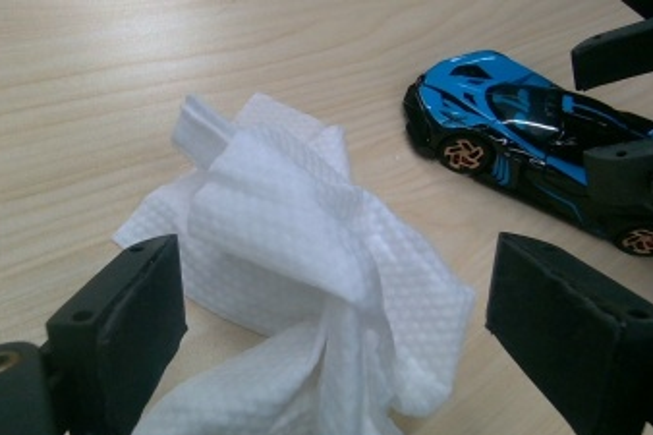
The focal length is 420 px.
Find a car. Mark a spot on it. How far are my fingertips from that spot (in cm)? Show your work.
Where the fingertips would meet: pixel (331, 260), depth ~ 11.4 cm
Car: pixel (505, 126), depth ~ 18.3 cm
Ahead = object depth - fingertip depth = 18.3 - 11.4 = 6.9 cm
Right of the fingertips ~ 8.2 cm
Down from the fingertips ~ -5.4 cm
Straight-line distance = sqrt(ahead**2 + right**2 + down**2) = sqrt(6.9**2 + 8.2**2 + (-5.4)**2) = 12.0 cm
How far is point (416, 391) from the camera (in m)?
0.115
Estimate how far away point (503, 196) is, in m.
0.195
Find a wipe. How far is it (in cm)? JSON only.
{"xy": [308, 265], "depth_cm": 10.2}
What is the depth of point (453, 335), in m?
0.125
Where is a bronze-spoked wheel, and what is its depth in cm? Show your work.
Pixel: (464, 153)
Opposite edges: (437, 153), (493, 153)
Span in the image = 493 - 437 = 56 px
True span ~ 2.3 cm
Distance from the camera = focal length * true span / span in the image = 420 * 2.3 / 56 = 17.2 cm
